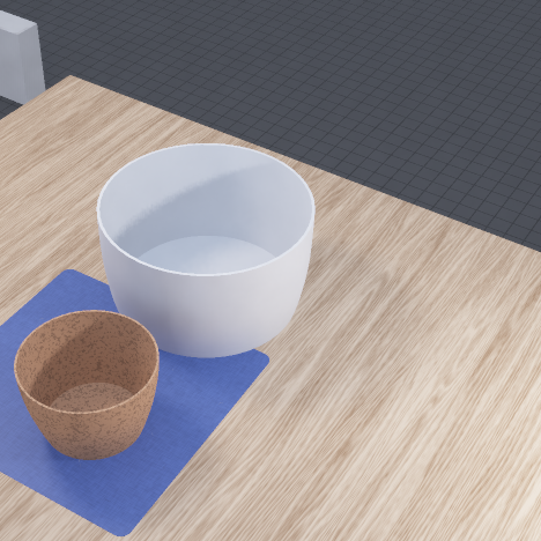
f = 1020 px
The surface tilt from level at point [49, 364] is 78°.
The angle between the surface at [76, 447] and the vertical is 15°.
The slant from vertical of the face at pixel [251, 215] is 8°.
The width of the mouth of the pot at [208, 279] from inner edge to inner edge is 24.2cm.
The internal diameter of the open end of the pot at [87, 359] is 14.1cm.
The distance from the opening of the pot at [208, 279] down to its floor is 13.4cm.
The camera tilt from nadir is 49°.
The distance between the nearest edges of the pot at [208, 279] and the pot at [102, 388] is 4.0cm.
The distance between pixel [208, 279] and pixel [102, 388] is 17.9cm.
